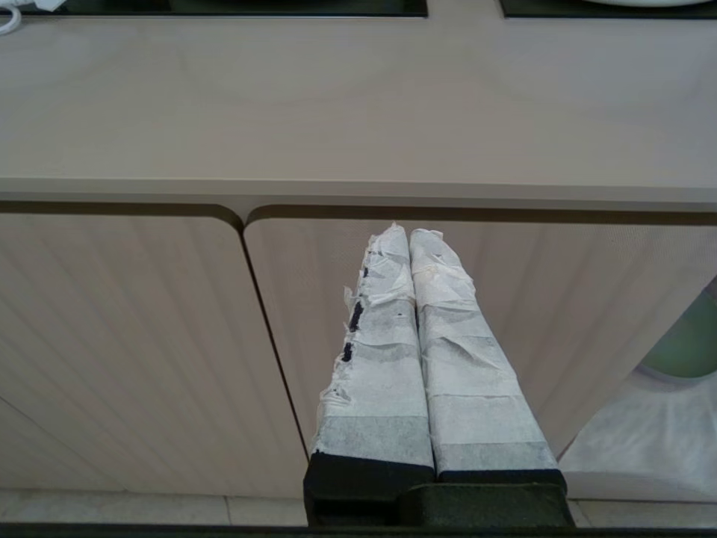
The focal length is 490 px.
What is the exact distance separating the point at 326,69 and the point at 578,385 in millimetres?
445

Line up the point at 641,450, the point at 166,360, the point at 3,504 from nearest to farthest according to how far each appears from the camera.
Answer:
the point at 166,360 < the point at 641,450 < the point at 3,504

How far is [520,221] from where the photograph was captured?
369 mm

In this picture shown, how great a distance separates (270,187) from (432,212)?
123 millimetres

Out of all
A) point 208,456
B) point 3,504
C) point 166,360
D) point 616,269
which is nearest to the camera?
point 616,269

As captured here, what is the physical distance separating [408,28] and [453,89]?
0.12m

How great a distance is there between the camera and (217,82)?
17.56 inches

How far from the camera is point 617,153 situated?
14.51 inches

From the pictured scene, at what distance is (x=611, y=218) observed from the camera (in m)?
0.37

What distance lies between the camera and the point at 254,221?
382 mm

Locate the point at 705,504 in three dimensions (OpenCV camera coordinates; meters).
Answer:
(0.724, 0.492, 0.979)

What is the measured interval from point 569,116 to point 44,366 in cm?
64.1

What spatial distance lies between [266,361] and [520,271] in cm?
29.8

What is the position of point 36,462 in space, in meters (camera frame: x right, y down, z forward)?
(-0.606, 0.366, 0.914)

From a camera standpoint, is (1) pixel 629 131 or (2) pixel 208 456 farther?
(2) pixel 208 456

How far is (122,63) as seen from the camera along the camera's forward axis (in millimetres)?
470

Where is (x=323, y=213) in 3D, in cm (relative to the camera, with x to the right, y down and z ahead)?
(-2.6, -4.3, 37.7)

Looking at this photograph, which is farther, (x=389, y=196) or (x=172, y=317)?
(x=172, y=317)

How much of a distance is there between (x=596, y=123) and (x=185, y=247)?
0.35 meters

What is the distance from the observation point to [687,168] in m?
0.35

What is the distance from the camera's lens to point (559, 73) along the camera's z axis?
442 millimetres

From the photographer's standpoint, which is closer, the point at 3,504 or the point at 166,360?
the point at 166,360

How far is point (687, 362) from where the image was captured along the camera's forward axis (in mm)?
709
